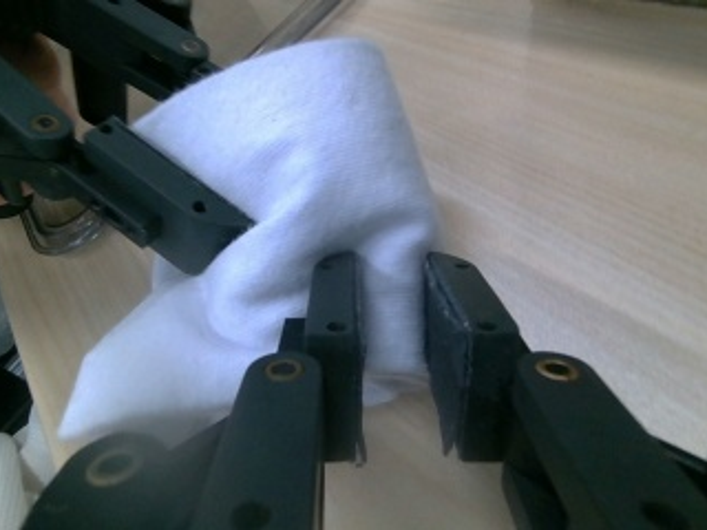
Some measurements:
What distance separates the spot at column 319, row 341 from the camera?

about 0.067 metres

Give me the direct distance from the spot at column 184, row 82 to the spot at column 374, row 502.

about 0.118 metres

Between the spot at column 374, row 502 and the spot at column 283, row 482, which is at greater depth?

the spot at column 374, row 502

